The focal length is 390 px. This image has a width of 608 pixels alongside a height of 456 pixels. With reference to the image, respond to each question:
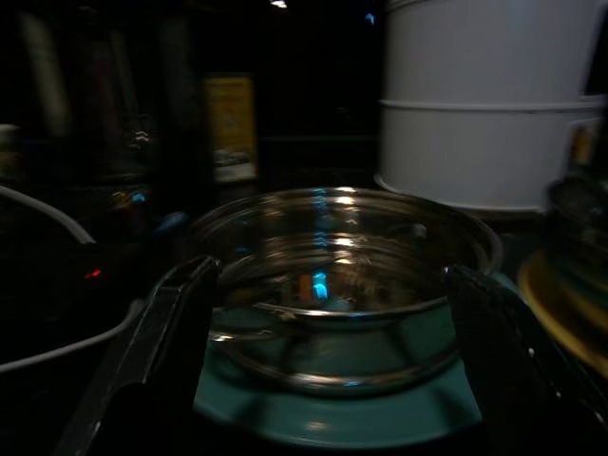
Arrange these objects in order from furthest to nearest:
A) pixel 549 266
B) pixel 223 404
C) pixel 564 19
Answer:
pixel 564 19
pixel 549 266
pixel 223 404

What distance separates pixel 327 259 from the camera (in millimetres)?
269

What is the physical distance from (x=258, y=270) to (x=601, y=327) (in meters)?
0.19

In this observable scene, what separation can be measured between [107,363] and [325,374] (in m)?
0.11

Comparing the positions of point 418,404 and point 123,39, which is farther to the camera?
point 123,39

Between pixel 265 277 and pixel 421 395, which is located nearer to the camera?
pixel 421 395

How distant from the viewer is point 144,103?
418 millimetres

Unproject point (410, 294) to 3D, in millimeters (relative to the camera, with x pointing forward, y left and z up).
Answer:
(237, -66, -44)

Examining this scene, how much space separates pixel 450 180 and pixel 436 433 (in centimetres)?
31.7

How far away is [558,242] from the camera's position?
18.8 cm

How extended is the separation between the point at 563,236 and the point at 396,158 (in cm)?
30.3

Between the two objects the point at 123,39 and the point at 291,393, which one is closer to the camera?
the point at 291,393

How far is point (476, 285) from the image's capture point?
9.2 cm

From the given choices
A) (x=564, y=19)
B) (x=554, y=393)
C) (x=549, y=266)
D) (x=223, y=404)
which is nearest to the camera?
(x=554, y=393)

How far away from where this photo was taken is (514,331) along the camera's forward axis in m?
0.07

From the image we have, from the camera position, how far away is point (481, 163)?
393mm

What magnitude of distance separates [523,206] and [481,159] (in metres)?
0.07

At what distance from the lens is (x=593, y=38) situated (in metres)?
0.34

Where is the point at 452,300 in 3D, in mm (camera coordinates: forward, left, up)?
(103, -40, -21)

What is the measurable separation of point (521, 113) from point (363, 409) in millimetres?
337

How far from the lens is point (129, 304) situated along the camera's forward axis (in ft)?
0.79

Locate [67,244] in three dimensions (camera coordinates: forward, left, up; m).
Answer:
(0.268, 0.168, -0.015)

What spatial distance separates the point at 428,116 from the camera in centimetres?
41.4
